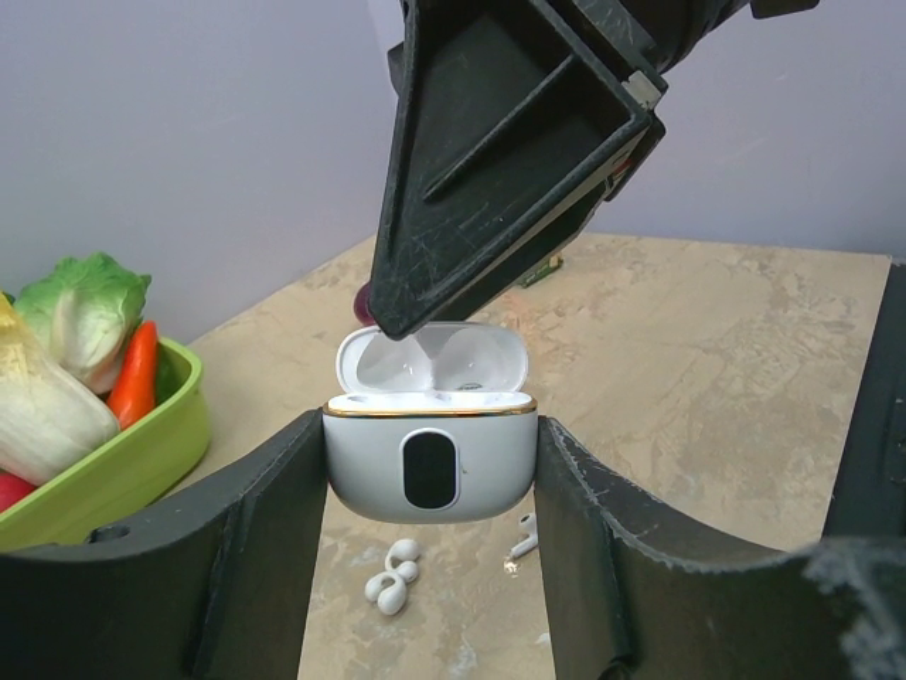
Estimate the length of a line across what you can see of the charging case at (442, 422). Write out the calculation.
Physical span: about 5.1 cm
Endpoints: (324, 422), (537, 422)
Apparent span = 537 - 324 = 213 px
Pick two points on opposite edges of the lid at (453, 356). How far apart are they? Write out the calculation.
Physical span: about 5.1 cm
Endpoints: (337, 358), (527, 356)
Apparent span = sqrt((527 - 337)^2 + (358 - 356)^2) = 190 px
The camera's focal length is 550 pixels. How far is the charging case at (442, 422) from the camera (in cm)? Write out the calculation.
Depth = focal length * physical span / apparent span = 550 * 5.1 / 213 = 13.2 cm
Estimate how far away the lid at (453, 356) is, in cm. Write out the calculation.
Depth = focal length * physical span / apparent span = 550 * 5.1 / 190 = 14.8 cm
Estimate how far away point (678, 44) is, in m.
0.172
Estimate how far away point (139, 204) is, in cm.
64.2
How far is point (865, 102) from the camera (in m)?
0.535
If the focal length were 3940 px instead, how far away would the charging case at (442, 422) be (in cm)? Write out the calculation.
Depth = focal length * physical span / apparent span = 3940 * 5.1 / 213 = 94.3 cm
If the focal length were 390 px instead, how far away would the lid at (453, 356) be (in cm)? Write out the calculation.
Depth = focal length * physical span / apparent span = 390 * 5.1 / 190 = 10.5 cm
